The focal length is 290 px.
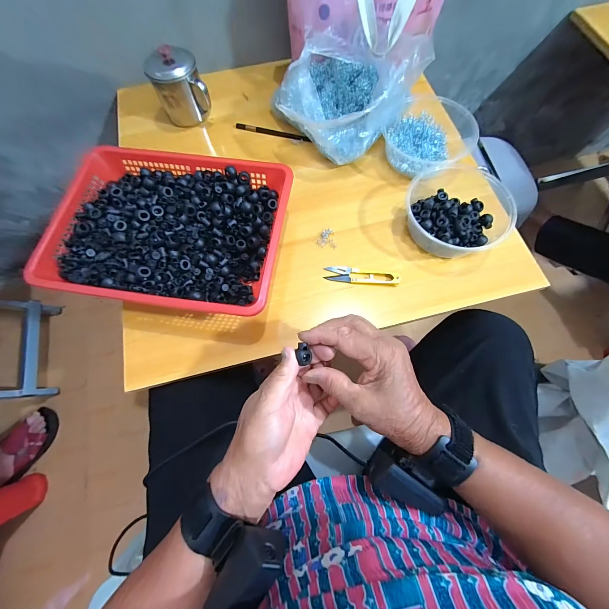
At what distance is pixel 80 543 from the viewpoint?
2.323 ft

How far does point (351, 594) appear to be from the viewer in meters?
0.19

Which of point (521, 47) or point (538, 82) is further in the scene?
point (538, 82)

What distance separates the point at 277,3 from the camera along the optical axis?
0.56 meters

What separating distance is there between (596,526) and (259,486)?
0.26 m

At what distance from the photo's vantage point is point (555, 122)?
925 mm

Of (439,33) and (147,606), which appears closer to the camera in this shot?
(147,606)

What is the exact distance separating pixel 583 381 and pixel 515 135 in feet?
2.75

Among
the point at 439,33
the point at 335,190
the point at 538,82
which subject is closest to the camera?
the point at 335,190

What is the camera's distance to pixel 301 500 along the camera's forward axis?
31.3 cm

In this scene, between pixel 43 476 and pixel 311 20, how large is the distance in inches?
47.75

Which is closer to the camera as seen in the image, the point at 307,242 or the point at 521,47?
the point at 307,242

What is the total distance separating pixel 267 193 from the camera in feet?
1.32

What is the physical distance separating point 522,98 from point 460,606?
1123 mm

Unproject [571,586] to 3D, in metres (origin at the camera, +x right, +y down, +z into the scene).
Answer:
(0.193, 0.204, 0.208)

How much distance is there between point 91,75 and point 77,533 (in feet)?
3.41

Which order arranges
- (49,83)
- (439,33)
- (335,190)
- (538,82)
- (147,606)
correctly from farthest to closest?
(538,82) > (439,33) > (49,83) > (335,190) > (147,606)

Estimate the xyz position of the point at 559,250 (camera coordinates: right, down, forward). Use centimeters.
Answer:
(76.9, -16.4, 86.8)

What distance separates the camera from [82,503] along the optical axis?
0.74 metres

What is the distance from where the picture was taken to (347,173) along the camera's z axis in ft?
1.59

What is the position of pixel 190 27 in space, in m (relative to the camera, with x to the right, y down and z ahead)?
(-0.215, -0.523, 0.543)

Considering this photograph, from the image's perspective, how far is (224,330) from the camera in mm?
395

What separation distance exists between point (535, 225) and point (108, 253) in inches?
42.87
